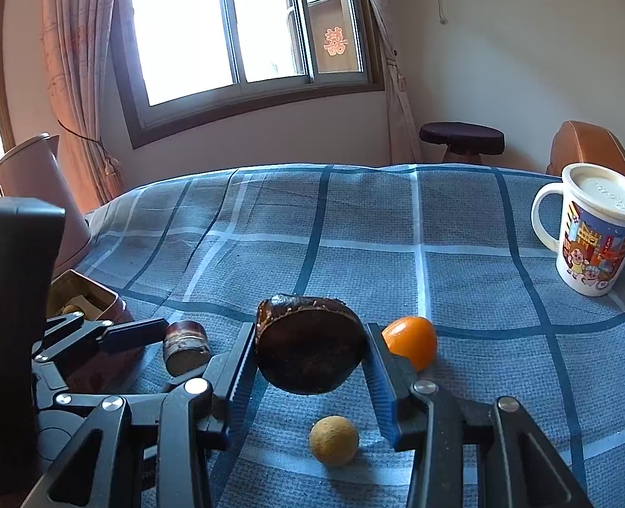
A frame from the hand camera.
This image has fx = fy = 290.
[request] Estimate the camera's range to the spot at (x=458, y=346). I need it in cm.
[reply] 17.2
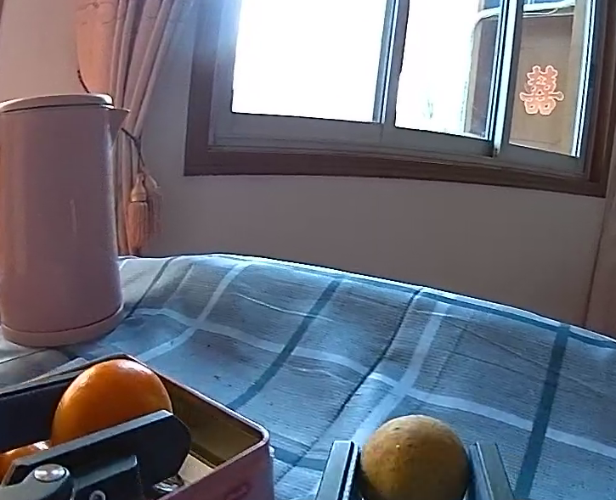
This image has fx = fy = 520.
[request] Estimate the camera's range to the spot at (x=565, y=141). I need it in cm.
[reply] 209.1
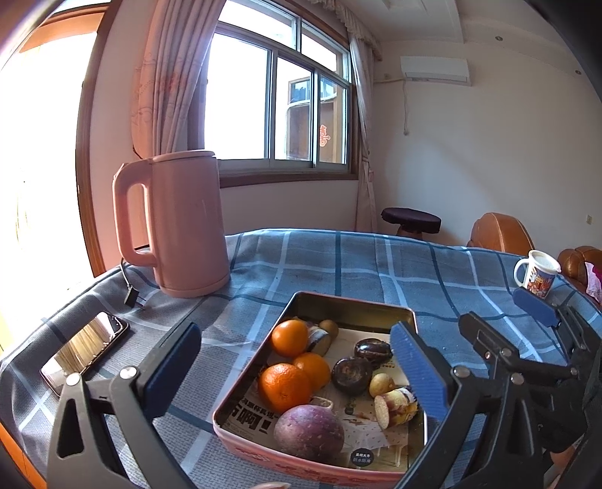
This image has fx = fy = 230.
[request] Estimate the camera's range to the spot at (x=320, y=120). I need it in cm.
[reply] 170.2
